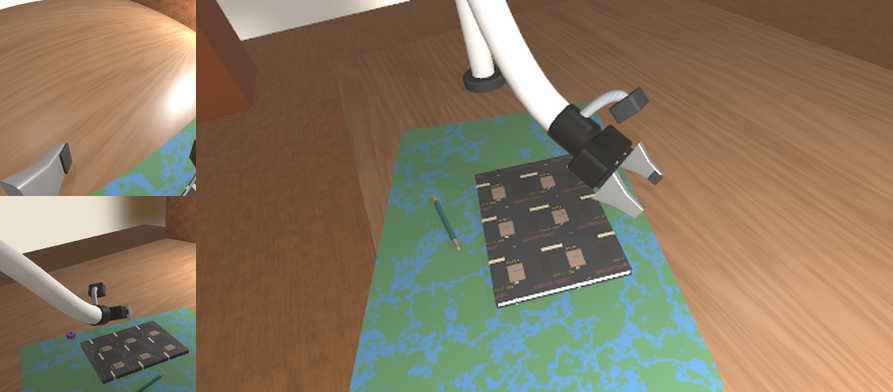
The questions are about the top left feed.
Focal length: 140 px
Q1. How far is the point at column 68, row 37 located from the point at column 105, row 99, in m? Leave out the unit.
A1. 0.165

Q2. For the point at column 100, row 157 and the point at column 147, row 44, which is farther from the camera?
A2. point at column 147, row 44

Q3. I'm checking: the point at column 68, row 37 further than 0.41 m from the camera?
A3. nope

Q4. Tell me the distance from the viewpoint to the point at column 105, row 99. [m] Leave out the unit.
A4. 0.164

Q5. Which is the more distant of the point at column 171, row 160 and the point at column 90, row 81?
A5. point at column 90, row 81

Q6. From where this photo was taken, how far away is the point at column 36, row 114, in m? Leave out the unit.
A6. 0.137

